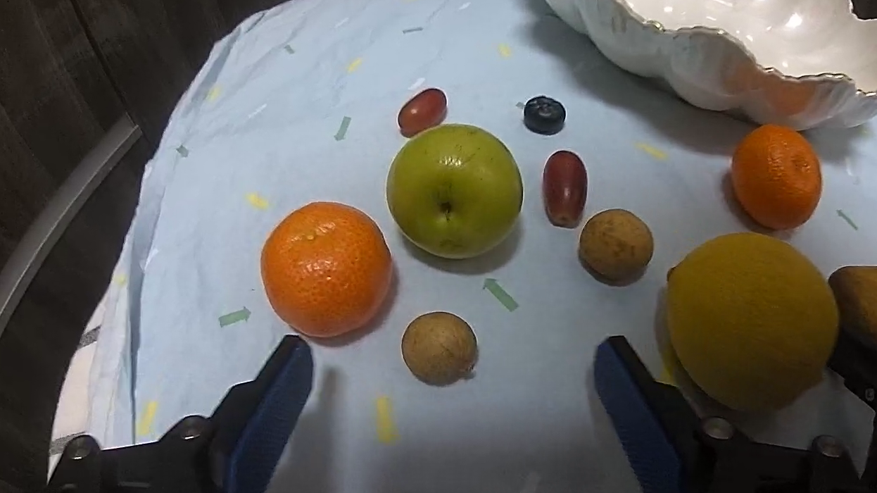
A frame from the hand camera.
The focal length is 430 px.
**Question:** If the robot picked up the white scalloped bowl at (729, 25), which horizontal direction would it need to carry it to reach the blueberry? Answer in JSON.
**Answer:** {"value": "left"}

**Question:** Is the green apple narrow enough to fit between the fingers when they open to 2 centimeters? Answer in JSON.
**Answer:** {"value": false}

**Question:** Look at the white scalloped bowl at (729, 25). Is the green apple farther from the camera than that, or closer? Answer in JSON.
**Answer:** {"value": "closer"}

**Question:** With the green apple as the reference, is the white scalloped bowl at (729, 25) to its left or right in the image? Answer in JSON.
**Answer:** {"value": "right"}

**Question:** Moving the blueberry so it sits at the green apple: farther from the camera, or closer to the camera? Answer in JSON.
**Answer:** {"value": "closer"}

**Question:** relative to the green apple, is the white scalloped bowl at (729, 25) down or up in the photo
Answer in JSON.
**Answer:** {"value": "up"}

